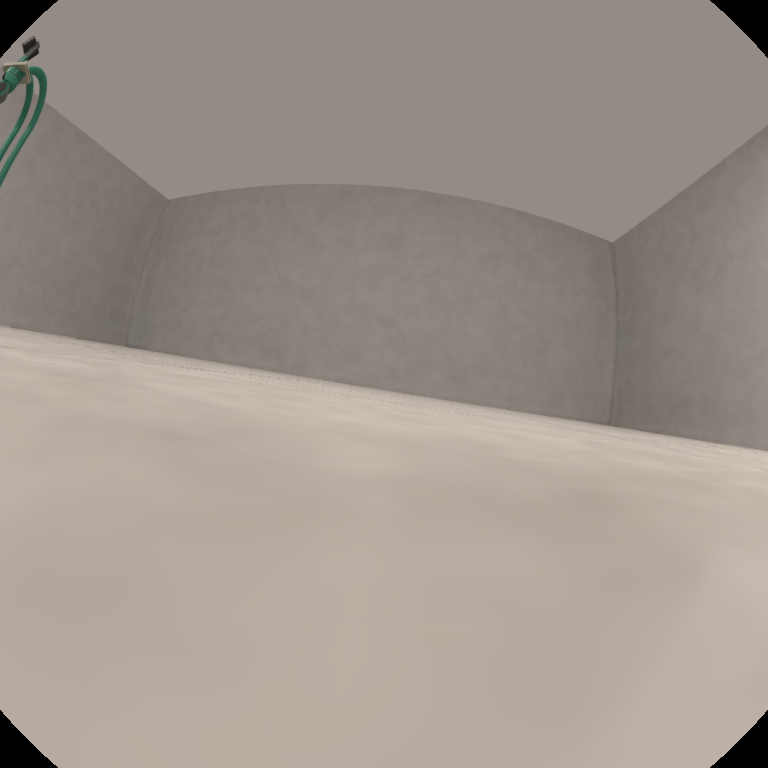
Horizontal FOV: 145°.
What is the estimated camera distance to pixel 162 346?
19.490 feet

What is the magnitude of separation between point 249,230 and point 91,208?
4183mm

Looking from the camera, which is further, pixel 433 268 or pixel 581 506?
pixel 433 268

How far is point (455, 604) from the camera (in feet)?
0.162

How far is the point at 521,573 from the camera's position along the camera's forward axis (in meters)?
0.061

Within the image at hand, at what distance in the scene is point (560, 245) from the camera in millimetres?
5445

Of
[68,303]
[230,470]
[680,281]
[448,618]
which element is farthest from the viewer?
[68,303]

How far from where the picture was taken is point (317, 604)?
0.146 feet

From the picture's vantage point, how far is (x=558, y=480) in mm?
167

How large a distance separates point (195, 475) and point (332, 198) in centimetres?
709.2

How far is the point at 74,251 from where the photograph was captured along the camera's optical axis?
368.4cm

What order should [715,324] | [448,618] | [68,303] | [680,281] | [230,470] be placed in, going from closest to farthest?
[448,618], [230,470], [715,324], [680,281], [68,303]

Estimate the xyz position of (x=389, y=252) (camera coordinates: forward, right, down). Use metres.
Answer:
(5.658, 0.109, -2.617)

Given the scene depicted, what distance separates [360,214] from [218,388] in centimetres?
640.7

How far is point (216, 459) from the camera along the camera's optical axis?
0.112 metres

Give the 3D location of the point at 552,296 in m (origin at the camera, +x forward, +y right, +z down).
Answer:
(5.441, 3.486, -1.810)

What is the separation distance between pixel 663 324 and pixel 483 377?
12.358 ft

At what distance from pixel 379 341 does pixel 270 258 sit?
3018 mm

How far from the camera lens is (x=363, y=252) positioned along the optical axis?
568.9 centimetres

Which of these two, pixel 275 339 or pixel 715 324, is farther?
pixel 275 339

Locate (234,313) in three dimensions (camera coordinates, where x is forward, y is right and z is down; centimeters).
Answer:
(582.7, -319.1, -150.5)

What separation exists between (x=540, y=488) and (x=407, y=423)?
25.8 centimetres

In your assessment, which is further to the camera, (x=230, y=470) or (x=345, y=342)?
(x=345, y=342)
